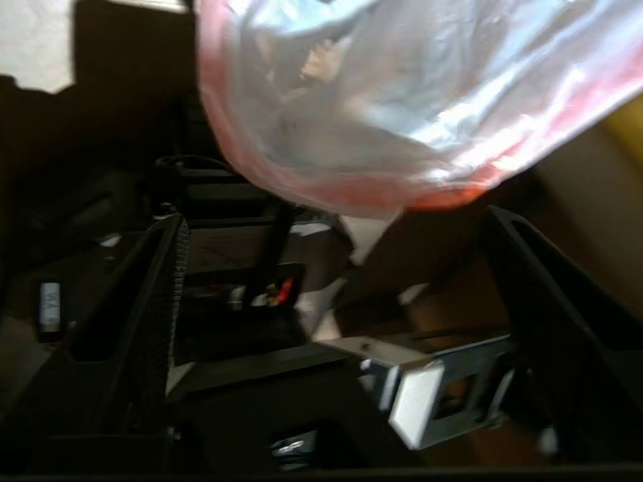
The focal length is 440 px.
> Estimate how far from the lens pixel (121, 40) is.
50.6 cm
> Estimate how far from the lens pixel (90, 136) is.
56.3 cm
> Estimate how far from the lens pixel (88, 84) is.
52.0 cm
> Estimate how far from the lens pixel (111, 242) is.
40.8 cm
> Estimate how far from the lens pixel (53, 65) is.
49.2 cm
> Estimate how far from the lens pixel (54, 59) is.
48.7 cm
